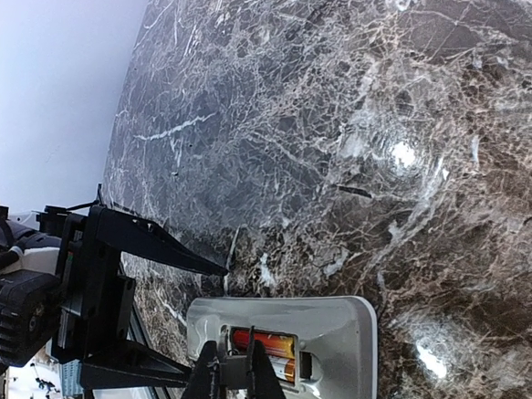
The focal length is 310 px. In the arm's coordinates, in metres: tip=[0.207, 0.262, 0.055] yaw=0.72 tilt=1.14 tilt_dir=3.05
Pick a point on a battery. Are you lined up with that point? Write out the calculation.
Battery: at (279, 346)
Spot straight below the gripper: (296, 341)
Error right in the image ≈ -0.009 m
Error up in the image ≈ -0.003 m
Image right, in the arm's axes = (cos(yaw), sin(yaw)) = (cos(0.72), sin(0.72)) = (0.752, 0.659)
Image up, in the arm's axes = (-sin(yaw), cos(yaw)) = (-0.659, 0.752)
Move = error right × image right + error up × image up = -0.009 × (0.752, 0.659) + (-0.003) × (-0.659, 0.752) = (-0.005, -0.008) m
New position = tip + move = (0.207, 0.262) + (-0.005, -0.008) = (0.202, 0.254) m
Length of the move = √((-0.005)² + (-0.008)²) = 0.009 m
Lined up (within 0.02 m)? 0.009 < 0.02, so yes
